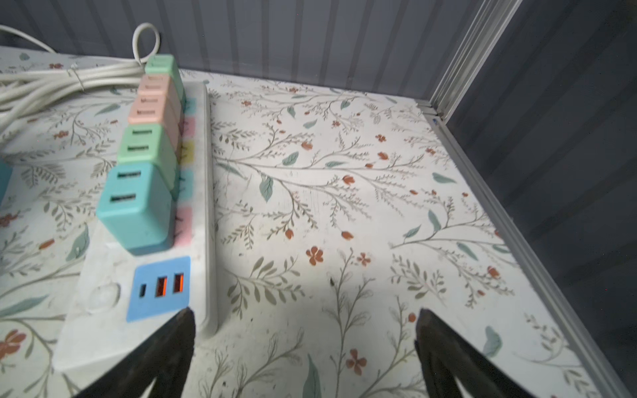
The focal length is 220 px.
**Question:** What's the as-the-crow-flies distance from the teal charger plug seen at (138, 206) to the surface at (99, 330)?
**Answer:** 6.9 cm

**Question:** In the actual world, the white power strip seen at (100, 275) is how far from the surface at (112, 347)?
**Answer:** 4.5 cm

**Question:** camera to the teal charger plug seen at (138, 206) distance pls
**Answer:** 12.6 cm

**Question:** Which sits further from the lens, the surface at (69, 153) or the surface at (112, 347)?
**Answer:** the surface at (69, 153)

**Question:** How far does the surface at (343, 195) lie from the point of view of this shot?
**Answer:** 25.5 cm

